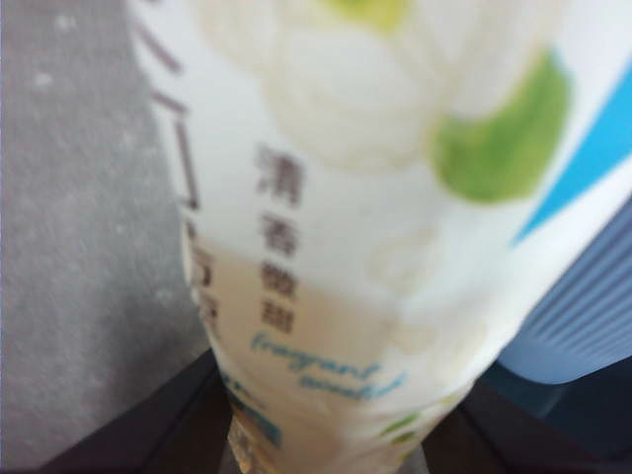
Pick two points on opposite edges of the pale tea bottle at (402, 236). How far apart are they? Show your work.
True span ≈ 5.3 cm
Endpoints: (182, 236), (594, 236)
Span in the image = 594 - 182 = 412 px
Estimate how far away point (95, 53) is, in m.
0.295
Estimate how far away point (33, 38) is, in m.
0.300
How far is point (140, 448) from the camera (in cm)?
7.2
